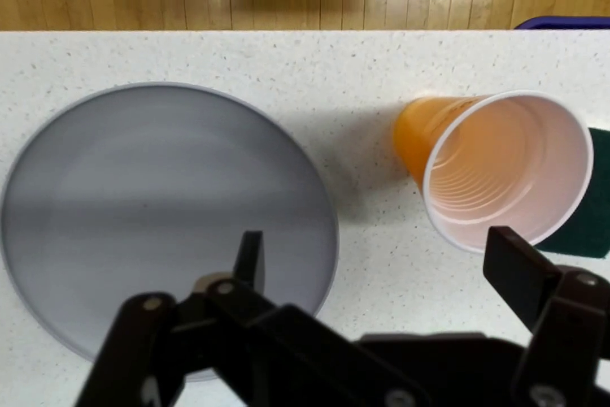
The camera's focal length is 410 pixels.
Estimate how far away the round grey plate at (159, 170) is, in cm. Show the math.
Physical size ≈ 25.3 cm
Edges: (1, 245), (320, 178)
Size in pixels = √((320 - 1)² + (245 - 178)²) = 326 px
Distance = focal length · physical size / size in pixels = 410 · 25.3 / 326 = 31.8 cm
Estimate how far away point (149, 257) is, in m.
0.346
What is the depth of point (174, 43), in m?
0.293
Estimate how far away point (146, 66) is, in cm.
29.7
